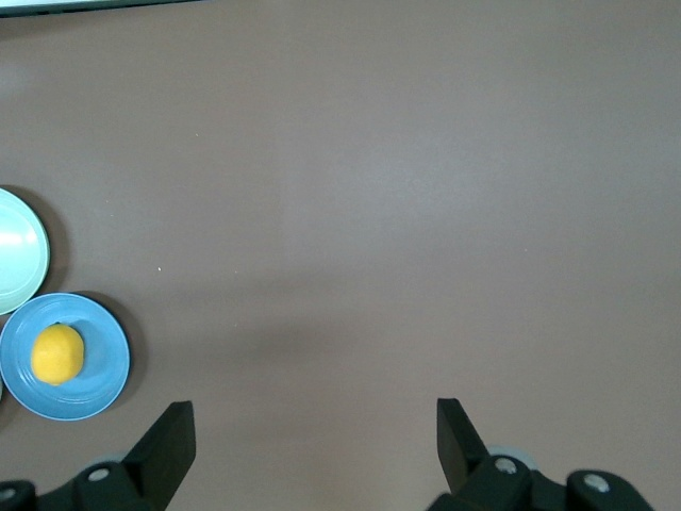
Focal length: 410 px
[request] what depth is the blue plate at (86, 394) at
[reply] 0.635 meters.
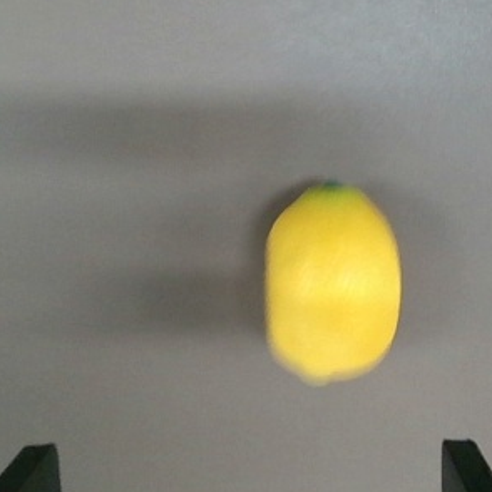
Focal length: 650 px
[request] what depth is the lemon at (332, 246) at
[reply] 0.271 meters.
